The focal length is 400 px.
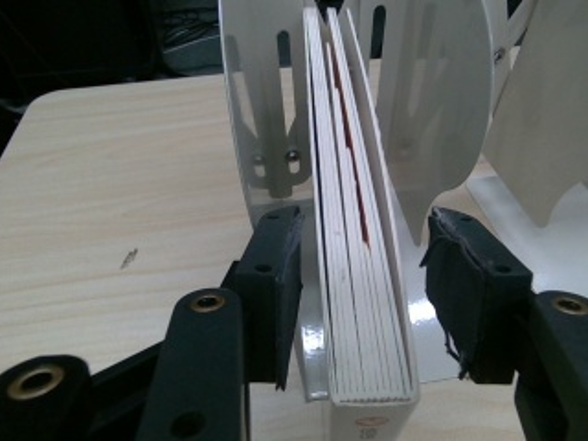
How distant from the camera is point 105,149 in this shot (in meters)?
0.33

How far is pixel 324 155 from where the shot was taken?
0.361 feet

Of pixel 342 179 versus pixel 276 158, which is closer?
pixel 342 179

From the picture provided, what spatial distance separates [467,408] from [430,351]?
3.1 cm

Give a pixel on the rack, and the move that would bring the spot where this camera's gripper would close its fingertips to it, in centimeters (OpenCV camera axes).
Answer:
[260,111], offset (-3.9, -6.7, 10.8)

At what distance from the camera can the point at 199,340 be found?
2.50 inches

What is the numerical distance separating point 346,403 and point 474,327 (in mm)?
30

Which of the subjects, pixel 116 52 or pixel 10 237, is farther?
pixel 116 52

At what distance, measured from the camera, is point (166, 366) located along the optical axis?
0.06 metres

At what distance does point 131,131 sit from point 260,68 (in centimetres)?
18.7

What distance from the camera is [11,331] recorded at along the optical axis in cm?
23.0

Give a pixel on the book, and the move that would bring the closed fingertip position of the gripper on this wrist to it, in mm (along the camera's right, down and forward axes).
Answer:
(357,304), offset (-8, 10, -31)

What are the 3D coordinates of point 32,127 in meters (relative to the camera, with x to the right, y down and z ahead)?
(-0.220, -0.078, 0.358)

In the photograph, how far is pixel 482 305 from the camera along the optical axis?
0.241ft

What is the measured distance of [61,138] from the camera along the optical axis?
345 mm

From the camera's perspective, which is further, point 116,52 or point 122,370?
point 116,52

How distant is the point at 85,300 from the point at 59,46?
1295 mm

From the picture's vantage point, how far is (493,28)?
20.6cm

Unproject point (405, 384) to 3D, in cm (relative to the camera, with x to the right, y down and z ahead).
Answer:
(2.0, 3.0, 7.1)
